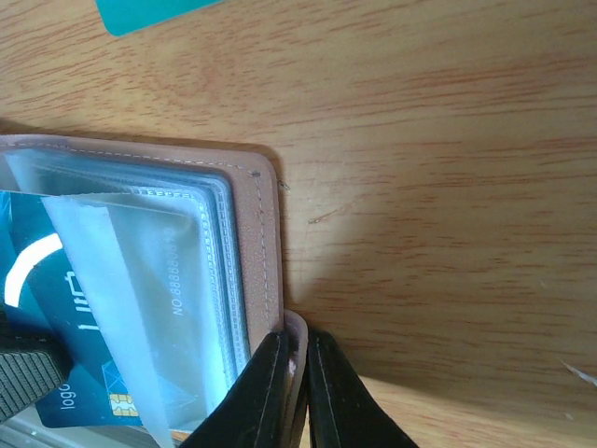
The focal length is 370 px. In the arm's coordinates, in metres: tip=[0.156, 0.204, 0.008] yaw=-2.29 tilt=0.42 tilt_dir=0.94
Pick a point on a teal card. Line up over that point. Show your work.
Teal card: at (123, 16)
Spot straight below the gripper: (298, 351)
Offset right in the picture ≈ -0.040 m
Offset up in the picture ≈ 0.077 m
Picture right, in the arm's axes = (cos(yaw), sin(yaw)) = (cos(-2.29), sin(-2.29)) = (-0.659, -0.752)
Picture up, in the arm's axes = (-sin(yaw), cos(yaw)) = (0.752, -0.659)
Move = offset right * picture right + offset up * picture up = -0.040 * (-0.659, -0.752) + 0.077 * (0.752, -0.659) = (0.084, -0.021) m
Target = tip + move = (0.156, 0.204) + (0.084, -0.021) = (0.240, 0.183) m
Distance to move = sqrt(0.084^2 + (-0.021)^2) = 0.087 m
Lined up before the move (within 0.02 m)? 0.087 >= 0.02, so no
